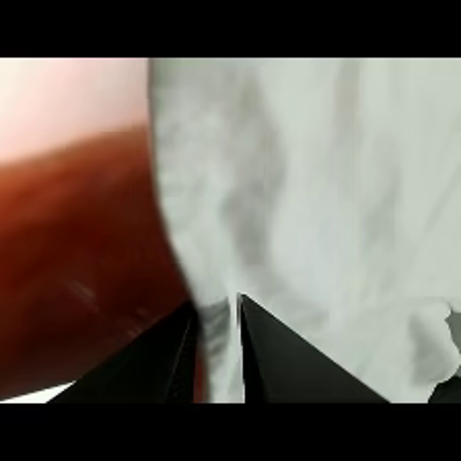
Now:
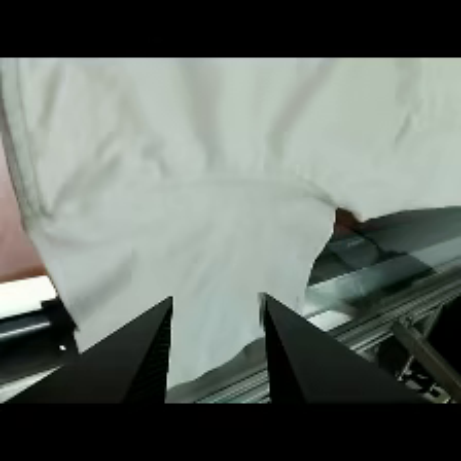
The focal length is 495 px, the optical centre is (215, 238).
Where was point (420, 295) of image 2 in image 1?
out of view
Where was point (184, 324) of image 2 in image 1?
out of view
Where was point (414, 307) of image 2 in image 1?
out of view
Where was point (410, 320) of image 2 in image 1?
out of view
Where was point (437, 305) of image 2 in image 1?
out of view
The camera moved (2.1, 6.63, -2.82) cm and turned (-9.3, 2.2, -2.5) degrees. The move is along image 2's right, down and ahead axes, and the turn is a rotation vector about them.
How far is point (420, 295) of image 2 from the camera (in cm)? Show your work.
In image 1: out of view, so can't triangulate
Estimated depth ≈ 64.6 cm
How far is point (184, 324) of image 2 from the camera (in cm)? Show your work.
In image 1: out of view, so can't triangulate
Estimated depth ≈ 32.2 cm
